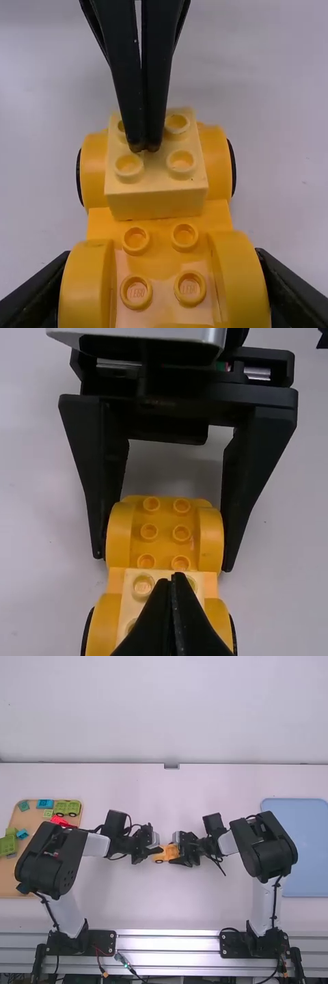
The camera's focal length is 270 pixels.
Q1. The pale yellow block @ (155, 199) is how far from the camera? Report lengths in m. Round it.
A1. approx. 0.09 m

